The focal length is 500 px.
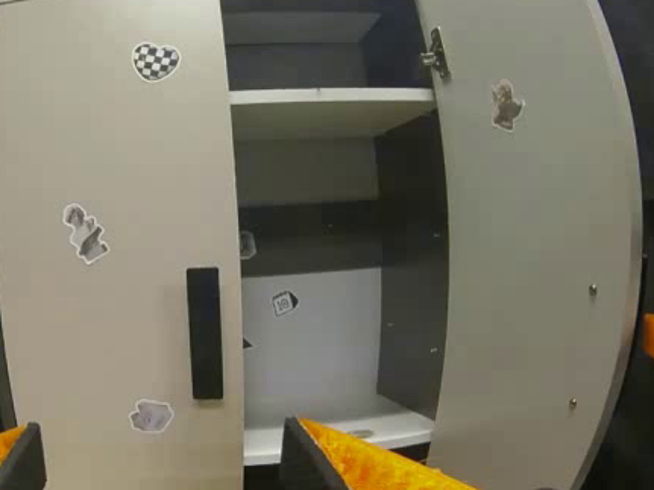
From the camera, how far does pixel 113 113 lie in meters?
0.42

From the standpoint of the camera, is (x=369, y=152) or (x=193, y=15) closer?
(x=193, y=15)

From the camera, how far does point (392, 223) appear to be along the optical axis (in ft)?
2.36

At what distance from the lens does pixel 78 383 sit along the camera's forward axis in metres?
0.43

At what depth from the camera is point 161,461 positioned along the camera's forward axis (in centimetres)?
46.2

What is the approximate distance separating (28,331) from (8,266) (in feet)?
0.26

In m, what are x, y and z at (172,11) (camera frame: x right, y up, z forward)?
(-0.143, 0.274, 0.427)

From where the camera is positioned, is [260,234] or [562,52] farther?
[260,234]

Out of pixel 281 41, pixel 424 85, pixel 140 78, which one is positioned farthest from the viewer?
pixel 281 41

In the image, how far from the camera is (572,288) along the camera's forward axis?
0.33m

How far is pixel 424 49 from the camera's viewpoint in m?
0.51

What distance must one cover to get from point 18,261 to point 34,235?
0.04 metres

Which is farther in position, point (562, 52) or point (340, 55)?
point (340, 55)

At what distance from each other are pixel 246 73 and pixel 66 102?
34.9 centimetres

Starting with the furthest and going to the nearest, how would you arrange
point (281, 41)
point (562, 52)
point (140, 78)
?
point (281, 41), point (140, 78), point (562, 52)

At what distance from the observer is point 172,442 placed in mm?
462

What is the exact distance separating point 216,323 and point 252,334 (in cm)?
30.9

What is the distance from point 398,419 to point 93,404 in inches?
15.67

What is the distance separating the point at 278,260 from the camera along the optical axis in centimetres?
73.0

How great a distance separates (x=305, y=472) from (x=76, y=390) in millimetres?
401

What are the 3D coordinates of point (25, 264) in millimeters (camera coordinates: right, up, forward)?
(-291, -25, 407)

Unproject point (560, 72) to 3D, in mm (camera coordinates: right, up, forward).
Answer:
(184, 135, 312)

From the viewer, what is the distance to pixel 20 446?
109 mm
